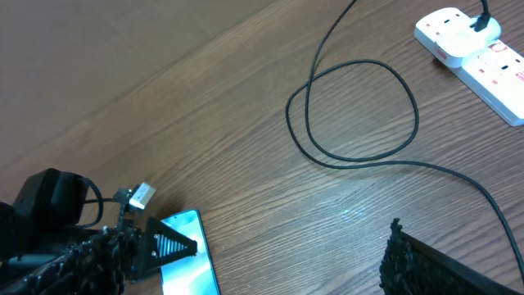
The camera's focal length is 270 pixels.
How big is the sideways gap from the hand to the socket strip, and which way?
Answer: Right: 30.6 cm.
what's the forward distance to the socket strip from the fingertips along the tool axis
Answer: 29.1 cm.
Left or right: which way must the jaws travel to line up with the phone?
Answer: Left.
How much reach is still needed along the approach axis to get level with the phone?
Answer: 22.1 cm.
